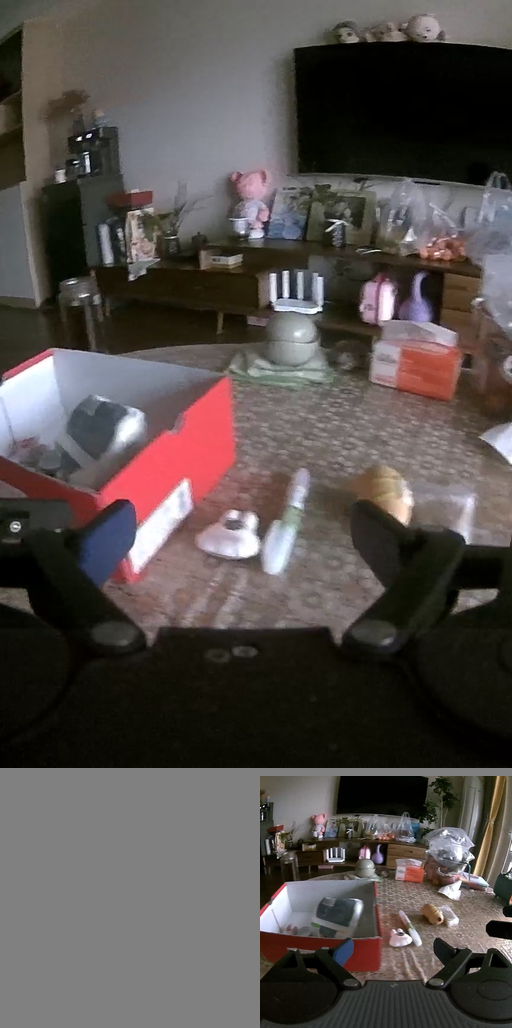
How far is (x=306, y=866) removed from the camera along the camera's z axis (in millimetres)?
1819

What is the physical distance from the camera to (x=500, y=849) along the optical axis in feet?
4.190

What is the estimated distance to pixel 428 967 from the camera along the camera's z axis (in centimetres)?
28.9

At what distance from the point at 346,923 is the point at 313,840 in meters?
1.948

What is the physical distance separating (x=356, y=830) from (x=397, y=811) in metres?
0.611

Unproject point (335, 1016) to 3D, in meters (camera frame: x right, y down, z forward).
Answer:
(-0.019, 0.041, 0.038)

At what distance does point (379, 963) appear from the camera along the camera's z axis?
0.258m

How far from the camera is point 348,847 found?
191.7 centimetres

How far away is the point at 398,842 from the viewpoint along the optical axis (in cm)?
168.0

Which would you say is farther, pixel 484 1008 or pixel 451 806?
pixel 451 806

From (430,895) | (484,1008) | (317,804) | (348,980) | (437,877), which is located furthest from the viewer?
(317,804)

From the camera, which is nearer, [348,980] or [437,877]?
[348,980]

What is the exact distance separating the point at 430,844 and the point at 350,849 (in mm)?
1568

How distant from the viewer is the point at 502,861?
51.51 inches

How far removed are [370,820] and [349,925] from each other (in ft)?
5.506

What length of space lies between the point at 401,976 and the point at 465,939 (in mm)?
231

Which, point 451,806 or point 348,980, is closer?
point 348,980

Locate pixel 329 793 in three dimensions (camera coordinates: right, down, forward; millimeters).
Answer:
(-822, -1545, 1518)

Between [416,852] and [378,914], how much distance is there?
5.321 feet

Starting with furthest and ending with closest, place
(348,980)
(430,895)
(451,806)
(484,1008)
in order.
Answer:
(451,806) > (430,895) > (348,980) > (484,1008)

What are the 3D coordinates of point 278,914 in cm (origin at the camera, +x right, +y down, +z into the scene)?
(-29.2, 3.3, 31.1)

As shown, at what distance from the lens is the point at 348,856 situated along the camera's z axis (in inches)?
77.72

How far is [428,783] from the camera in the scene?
4.587ft
